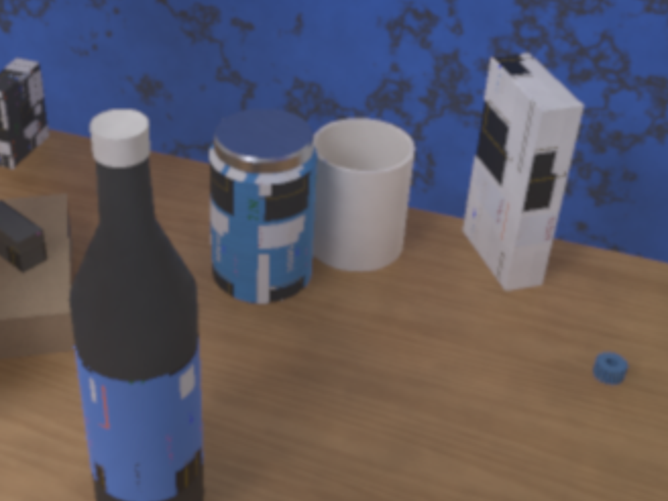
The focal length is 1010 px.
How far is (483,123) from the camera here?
88.7 centimetres

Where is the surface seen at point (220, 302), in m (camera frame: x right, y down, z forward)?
(-0.098, 0.045, 0.865)

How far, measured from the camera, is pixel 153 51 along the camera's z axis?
1.23 metres

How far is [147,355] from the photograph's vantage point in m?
0.57

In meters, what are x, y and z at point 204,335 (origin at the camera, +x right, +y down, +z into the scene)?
(-0.108, 0.070, 0.831)

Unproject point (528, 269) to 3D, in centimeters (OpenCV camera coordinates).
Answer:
(16.5, 1.6, 89.2)

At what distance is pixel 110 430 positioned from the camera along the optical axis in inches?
23.91

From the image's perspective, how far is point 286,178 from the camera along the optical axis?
78.8cm

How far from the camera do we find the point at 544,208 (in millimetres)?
853

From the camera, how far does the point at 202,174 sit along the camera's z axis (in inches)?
40.10

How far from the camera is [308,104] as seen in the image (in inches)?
47.49

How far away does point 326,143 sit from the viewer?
35.84 inches
